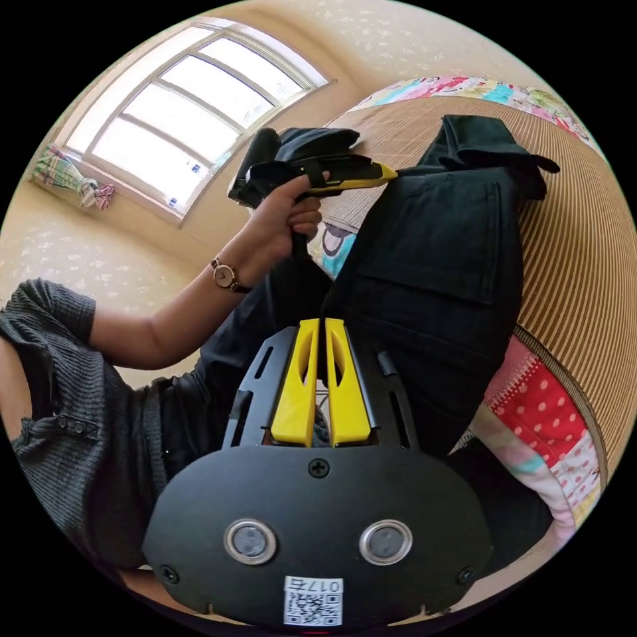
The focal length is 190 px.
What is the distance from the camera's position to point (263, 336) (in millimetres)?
384

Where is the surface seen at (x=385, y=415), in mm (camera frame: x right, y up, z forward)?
(25, -34, 63)

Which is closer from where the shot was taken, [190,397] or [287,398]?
[287,398]

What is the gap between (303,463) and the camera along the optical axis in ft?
0.147

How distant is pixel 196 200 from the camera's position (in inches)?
44.14

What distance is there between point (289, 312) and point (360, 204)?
0.267 meters

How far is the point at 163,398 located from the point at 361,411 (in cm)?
37.4

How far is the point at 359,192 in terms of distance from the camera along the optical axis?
1.053 ft

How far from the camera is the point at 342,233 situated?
0.303 metres

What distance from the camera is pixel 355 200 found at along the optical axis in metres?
0.317

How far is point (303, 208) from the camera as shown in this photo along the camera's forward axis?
193mm

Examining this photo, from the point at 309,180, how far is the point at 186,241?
1.714m

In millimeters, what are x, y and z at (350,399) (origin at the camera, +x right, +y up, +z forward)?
(13, -30, 70)

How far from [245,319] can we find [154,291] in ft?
3.350

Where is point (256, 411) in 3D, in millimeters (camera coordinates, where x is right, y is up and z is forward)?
(-24, -33, 65)

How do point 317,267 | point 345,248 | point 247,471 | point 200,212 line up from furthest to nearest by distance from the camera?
point 200,212
point 317,267
point 345,248
point 247,471

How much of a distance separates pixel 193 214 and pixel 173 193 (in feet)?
1.002

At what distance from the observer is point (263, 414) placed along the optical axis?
0.064 metres

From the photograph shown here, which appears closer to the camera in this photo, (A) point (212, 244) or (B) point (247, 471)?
(B) point (247, 471)

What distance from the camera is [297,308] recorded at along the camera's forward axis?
41.0 centimetres

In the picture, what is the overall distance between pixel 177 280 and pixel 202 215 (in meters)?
0.582

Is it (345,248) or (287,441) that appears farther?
(345,248)

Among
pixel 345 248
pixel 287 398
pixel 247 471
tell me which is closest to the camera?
pixel 247 471
